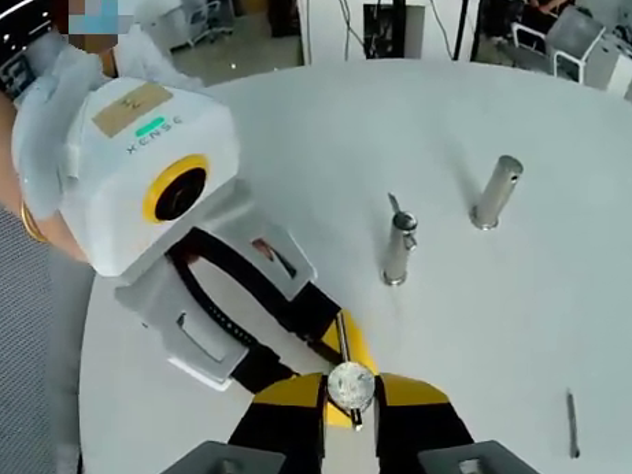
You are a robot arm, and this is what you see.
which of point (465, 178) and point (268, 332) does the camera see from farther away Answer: Point (465, 178)
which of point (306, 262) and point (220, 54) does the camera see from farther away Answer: Point (220, 54)
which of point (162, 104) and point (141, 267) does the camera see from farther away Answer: Point (141, 267)
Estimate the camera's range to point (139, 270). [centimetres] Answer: 10 centimeters
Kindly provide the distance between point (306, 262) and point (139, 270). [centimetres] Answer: 8 centimeters
